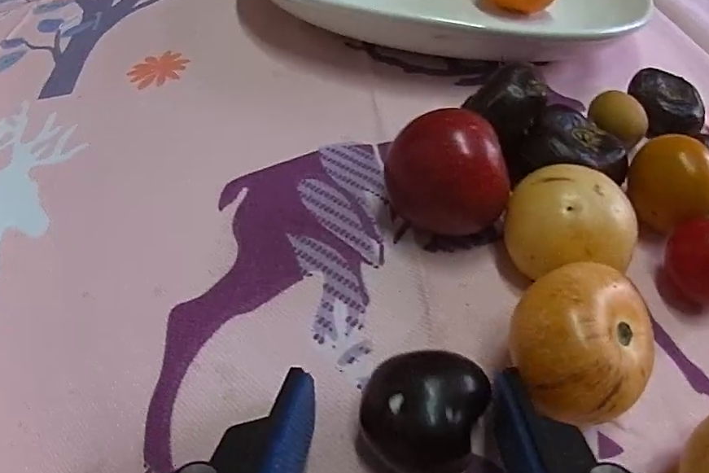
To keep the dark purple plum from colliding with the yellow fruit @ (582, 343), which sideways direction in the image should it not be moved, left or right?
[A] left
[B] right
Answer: B
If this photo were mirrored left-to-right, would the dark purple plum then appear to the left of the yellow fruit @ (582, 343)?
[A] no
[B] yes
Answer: A
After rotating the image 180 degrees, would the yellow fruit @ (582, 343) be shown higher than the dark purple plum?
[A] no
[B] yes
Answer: A
